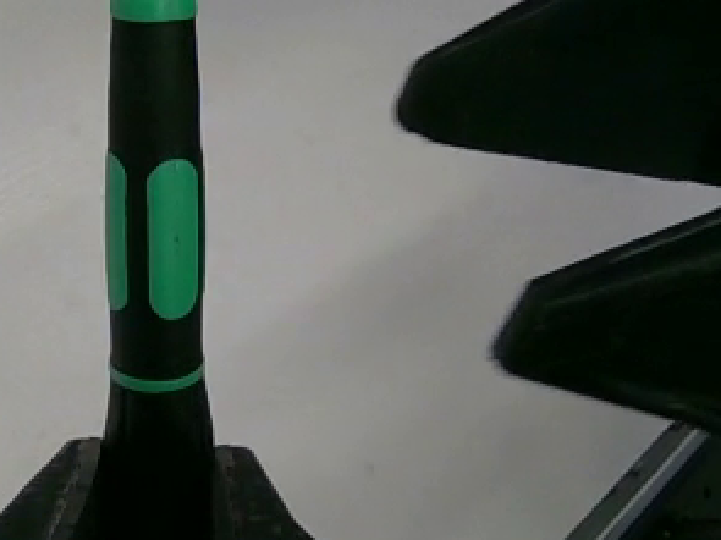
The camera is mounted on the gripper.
Q1. Give the depth of point [96, 450] relative to the camera. Answer in centimetres. A rough figure will do. Tell me briefly.
A1. 13 cm from the camera.

Q2. distance camera point [91, 384]
Answer in centimetres. A rough figure will do. Tell me briefly.
A2. Roughly 33 cm from the viewpoint.

Q3. the depth at point [688, 507], in centimetres? A rough figure will do. Tell me briefly.
A3. Depth: 51 cm.

Q4. Depth to point [311, 79], please. Answer in centimetres. A rough figure will do. Tell me briefly.
A4. Estimated at 42 cm.

Q5. At what distance from the camera does point [120, 331] appear, in centimetres? A rough figure will do. Answer in a sentence.
A5. I'd estimate 12 cm.

